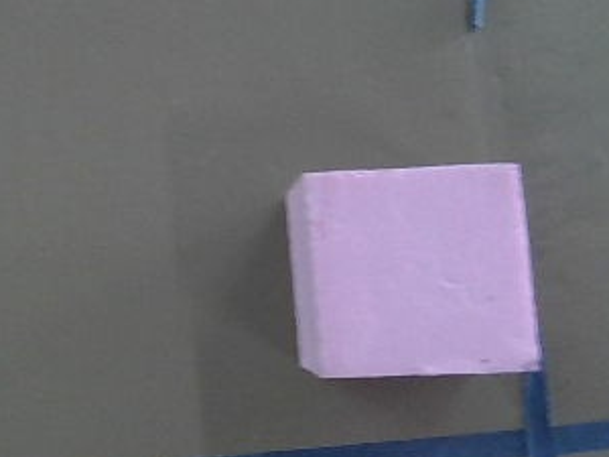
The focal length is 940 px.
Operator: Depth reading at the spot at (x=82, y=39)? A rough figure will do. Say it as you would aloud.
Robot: thirty-five centimetres
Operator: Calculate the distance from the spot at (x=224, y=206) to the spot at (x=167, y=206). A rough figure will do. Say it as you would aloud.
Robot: two centimetres
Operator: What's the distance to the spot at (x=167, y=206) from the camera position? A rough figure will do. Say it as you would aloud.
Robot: thirty-five centimetres
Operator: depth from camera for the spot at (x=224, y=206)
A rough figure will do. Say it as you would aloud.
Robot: thirty-five centimetres
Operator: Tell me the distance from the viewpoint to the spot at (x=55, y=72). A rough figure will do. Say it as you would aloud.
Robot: thirty-five centimetres
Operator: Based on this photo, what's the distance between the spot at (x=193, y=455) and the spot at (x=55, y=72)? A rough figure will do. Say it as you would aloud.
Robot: fifteen centimetres
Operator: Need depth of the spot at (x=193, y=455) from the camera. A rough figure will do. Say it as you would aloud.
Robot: thirty-four centimetres
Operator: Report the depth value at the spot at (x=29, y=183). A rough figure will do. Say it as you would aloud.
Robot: thirty-five centimetres
